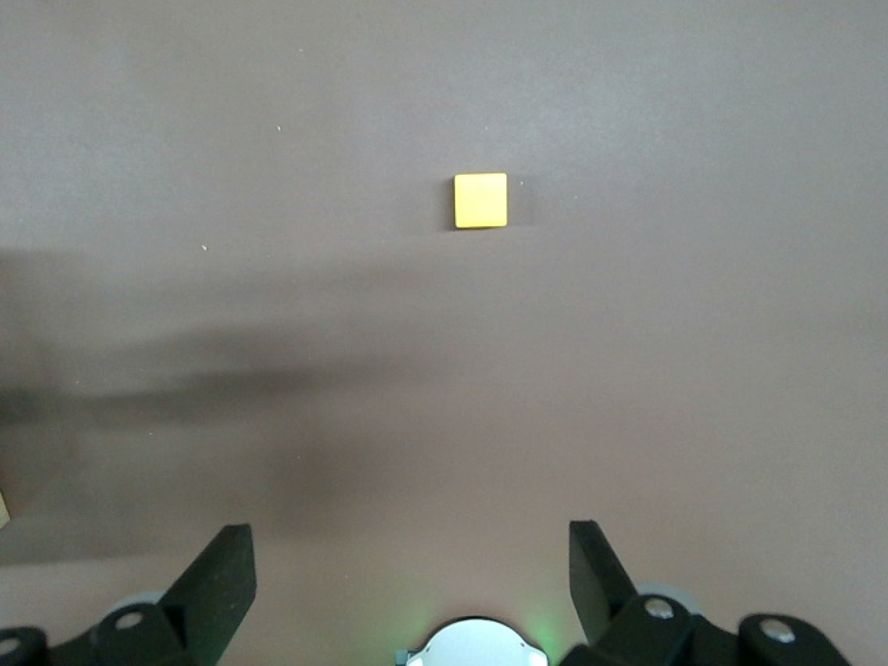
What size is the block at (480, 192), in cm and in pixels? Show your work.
True span ≈ 5.0 cm
Endpoints: (480, 174), (480, 226)
Span in the image = 226 - 174 = 52 px
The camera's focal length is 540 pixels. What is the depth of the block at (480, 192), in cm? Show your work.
Distance = focal length * true span / span in the image = 540 * 5.0 / 52 = 51.9 cm
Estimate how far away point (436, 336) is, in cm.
59.9
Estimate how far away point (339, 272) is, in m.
0.581
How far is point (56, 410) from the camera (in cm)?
62.6
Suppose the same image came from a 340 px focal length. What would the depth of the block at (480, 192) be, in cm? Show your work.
Distance = focal length * true span / span in the image = 340 * 5.0 / 52 = 32.7 cm
